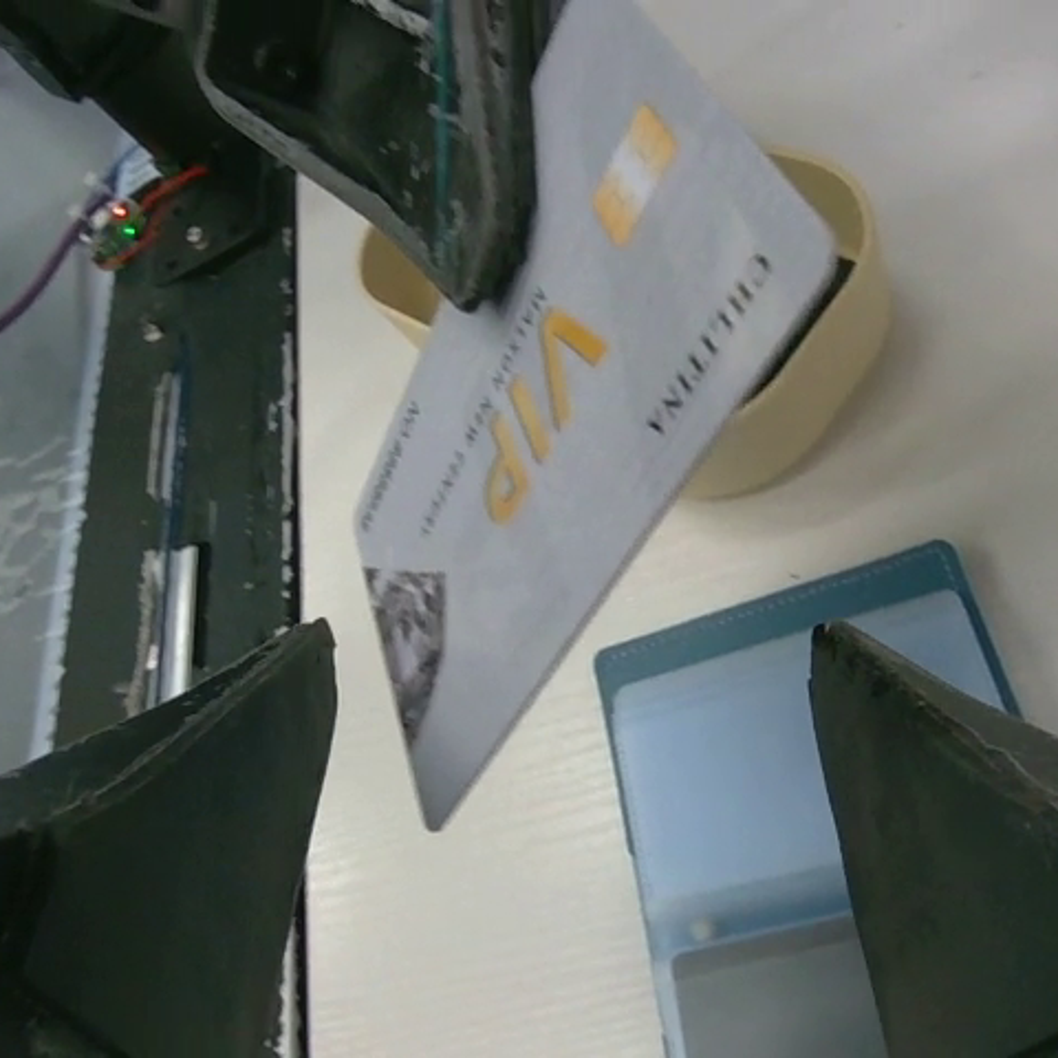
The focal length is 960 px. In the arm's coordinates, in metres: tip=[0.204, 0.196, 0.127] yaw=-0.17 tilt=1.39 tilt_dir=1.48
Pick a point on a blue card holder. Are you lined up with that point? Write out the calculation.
Blue card holder: pixel (737, 854)
Spot straight below the gripper: (569, 639)
Offset right in the picture: about -0.006 m, after correcting for the viewing angle (in raw pixels, the point is right of the landing spot)
Offset up in the picture: about -0.015 m
Picture right, in the arm's axes = (cos(yaw), sin(yaw)) = (cos(-0.17), sin(-0.17)) = (0.986, -0.169)
Picture up, in the arm's axes = (-sin(yaw), cos(yaw)) = (0.169, 0.986)
Move = offset right * picture right + offset up * picture up = -0.006 * (0.986, -0.169) + (-0.015) * (0.169, 0.986) = (-0.008, -0.014) m
Target = tip + move = (0.204, 0.196) + (-0.008, -0.014) = (0.196, 0.182) m
Length of the move = sqrt((-0.008)^2 + (-0.014)^2) = 0.016 m
Lined up (within 0.02 m)? 0.016 < 0.02, so yes
